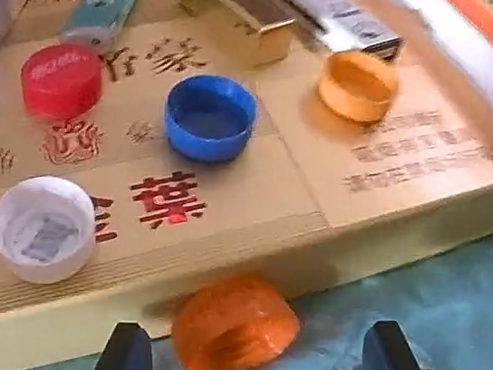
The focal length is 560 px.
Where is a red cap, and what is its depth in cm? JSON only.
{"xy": [62, 81], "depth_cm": 17.9}
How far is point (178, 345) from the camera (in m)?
0.125
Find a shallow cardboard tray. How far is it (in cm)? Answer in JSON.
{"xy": [359, 230], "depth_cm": 13.6}
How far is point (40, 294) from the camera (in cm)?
14.6
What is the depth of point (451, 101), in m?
0.226
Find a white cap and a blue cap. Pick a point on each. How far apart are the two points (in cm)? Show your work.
White cap: at (43, 228), depth ~ 15.4 cm
Blue cap: at (211, 119), depth ~ 18.9 cm
Offset across the image ~ 5.8 cm
Depth offset = 18.9 - 15.4 = 3.5 cm
Straight-line distance = sqrt(offset across the image**2 + depth offset**2) = sqrt(5.8**2 + 3.5**2) = 6.8 cm
